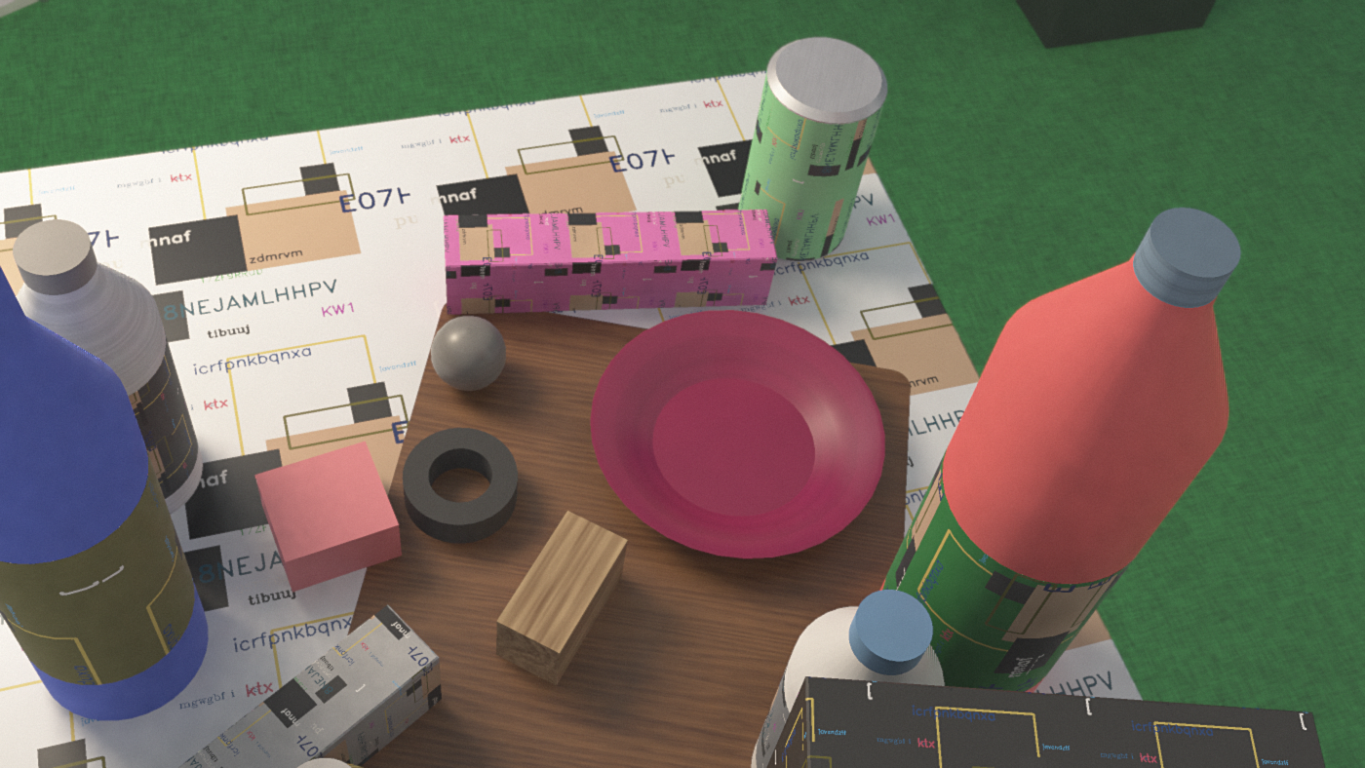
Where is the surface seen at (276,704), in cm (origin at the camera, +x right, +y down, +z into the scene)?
(-17.4, 13.8, 62.4)

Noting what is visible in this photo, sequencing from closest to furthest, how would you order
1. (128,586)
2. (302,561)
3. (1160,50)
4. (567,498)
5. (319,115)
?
1. (128,586)
2. (302,561)
3. (567,498)
4. (319,115)
5. (1160,50)

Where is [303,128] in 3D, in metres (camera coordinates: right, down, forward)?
(-0.527, -0.356, 2.025)

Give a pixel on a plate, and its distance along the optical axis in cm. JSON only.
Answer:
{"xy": [737, 434], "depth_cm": 78.4}

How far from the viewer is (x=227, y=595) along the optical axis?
703mm

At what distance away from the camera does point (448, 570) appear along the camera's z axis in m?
0.723

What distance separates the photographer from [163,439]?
2.232 feet

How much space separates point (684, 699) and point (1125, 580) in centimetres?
117.7

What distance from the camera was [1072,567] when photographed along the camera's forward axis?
1.856 feet

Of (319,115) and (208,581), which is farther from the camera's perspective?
(319,115)

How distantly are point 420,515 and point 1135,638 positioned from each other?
47.36 inches

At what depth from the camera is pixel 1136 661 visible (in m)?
1.683

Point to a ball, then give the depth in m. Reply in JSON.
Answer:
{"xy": [468, 353], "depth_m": 0.756}

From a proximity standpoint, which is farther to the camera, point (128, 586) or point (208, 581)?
point (208, 581)

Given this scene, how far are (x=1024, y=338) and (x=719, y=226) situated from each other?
31.4cm

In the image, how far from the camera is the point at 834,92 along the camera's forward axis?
77.5 centimetres

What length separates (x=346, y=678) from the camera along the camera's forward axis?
634 mm

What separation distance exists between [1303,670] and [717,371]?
3.906 ft

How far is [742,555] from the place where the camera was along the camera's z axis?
721mm
